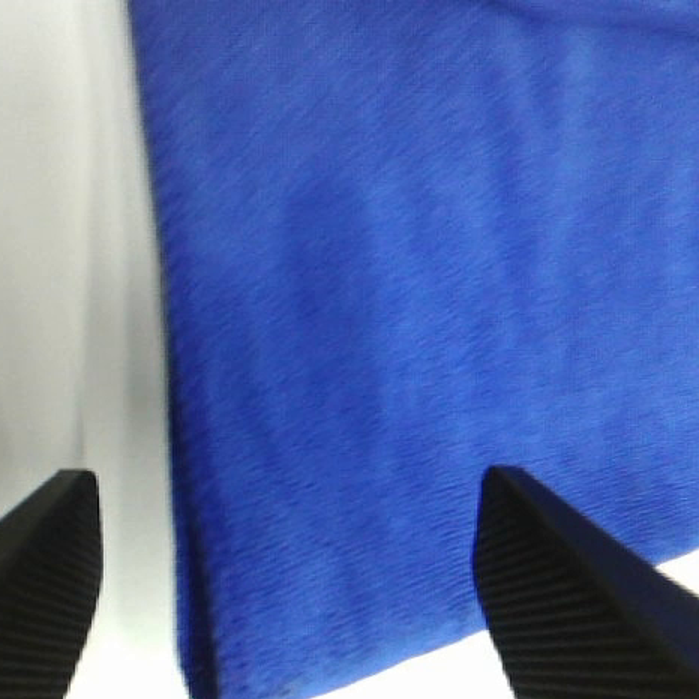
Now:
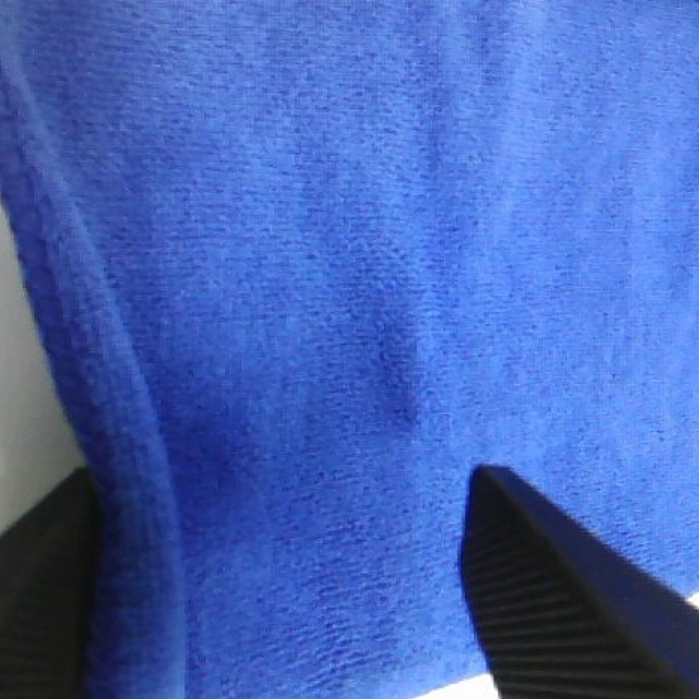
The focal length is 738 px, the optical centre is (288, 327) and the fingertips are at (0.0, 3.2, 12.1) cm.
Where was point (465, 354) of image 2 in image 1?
[538, 344]
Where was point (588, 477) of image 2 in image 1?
[637, 441]
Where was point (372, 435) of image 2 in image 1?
[468, 411]
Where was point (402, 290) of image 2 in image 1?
[489, 294]
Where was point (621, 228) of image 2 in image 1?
[656, 234]
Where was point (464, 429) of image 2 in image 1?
[539, 404]
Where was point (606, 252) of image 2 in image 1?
[644, 255]
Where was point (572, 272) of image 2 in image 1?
[617, 273]
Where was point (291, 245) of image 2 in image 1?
[408, 265]
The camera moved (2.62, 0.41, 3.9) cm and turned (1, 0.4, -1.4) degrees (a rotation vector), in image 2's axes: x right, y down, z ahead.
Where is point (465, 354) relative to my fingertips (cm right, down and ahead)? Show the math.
Match in image 1: (538, 344)
Lens distortion: small
With the camera's turn undone = (538, 344) rotated by (-1, -0.4, 1.4) degrees = (532, 363)
Disparity in x = 532 - 465 = 67 px
Pixels from centre = 532 - 288 = 244 px
Depth = (focal length · move right - pixels from centre · move ahead) / disparity = (738 · 2.62 - 244 · 3.9) / 67 = (1933.56 - 951.6) / 67 = 981.96 / 67 = 14.7 cm
Right of the camera = (x - centre x) · depth / focal length = (465 - 288) · 14.7 / 738 = 3.5 cm
Down from the camera = (y - centre y) · depth / focal length = (354 - 327) · 14.7 / 738 = 0.5 cm
Offset = (right, down, depth) - fingertips = (3.5, 0.5, 14.7) - (0.0, 3.2, 12.1) = (3.5, -2.7, 2.6) cm
If I closed now, would that point be between the fingertips? no
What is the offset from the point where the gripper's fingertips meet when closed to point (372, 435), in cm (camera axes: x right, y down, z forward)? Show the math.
Match in image 1: (468, 411)
Lens distortion: small
With the camera's turn undone = (468, 411) rotated by (-1, -0.4, 1.4) degrees = (461, 428)
Disparity in x = 461 - 372 = 89 px
Pixels from centre = 461 - 288 = 173 px
Depth = (focal length · move right - pixels from centre · move ahead) / disparity = (738 · 2.62 - 173 · 3.9) / 89 = (1933.56 - 674.7) / 89 = 1258.86 / 89 = 14.1 cm
Right of the camera = (x - centre x) · depth / focal length = (372 - 288) · 14.1 / 738 = 1.6 cm
Down from the camera = (y - centre y) · depth / focal length = (435 - 327) · 14.1 / 738 = 2.1 cm
Offset = (right, down, depth) - fingertips = (1.6, 2.1, 14.1) - (0.0, 3.2, 12.1) = (1.6, -1.1, 2.0) cm
If I closed now, would that point be between the fingertips? no
